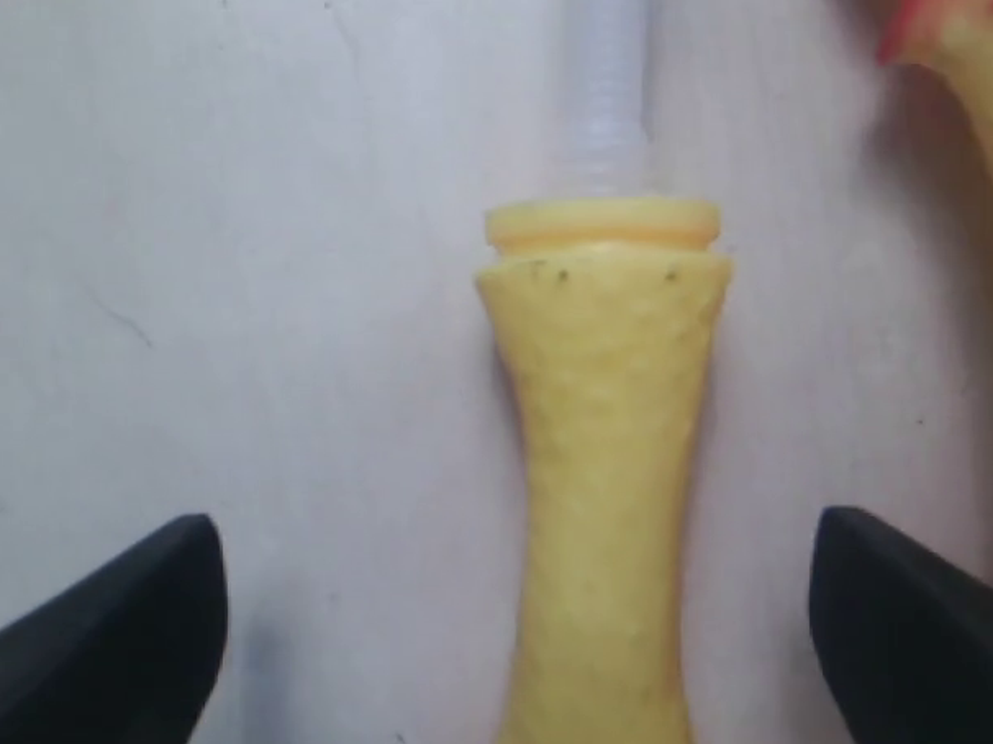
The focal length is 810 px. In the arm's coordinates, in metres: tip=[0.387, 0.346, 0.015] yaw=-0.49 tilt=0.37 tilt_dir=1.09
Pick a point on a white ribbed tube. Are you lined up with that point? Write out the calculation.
White ribbed tube: pixel (603, 161)
Going straight down, the gripper lands at: (528, 578)
Gap right in the picture: about 0.013 m
Gap up in the picture: about 0.069 m
Picture right, in the arm's axes = (cos(yaw), sin(yaw)) = (cos(-0.49), sin(-0.49)) = (0.882, -0.471)
Picture up, in the arm's axes = (-sin(yaw), cos(yaw)) = (0.471, 0.882)
Move = gap right * picture right + gap up * picture up = 0.013 * (0.882, -0.471) + 0.069 * (0.471, 0.882) = (0.044, 0.055) m
New position = tip + move = (0.387, 0.346) + (0.044, 0.055) = (0.431, 0.401) m
Distance to move = sqrt(0.044^2 + 0.055^2) = 0.070 m
Lined up (within 0.02 m)? 0.070 >= 0.02, so no
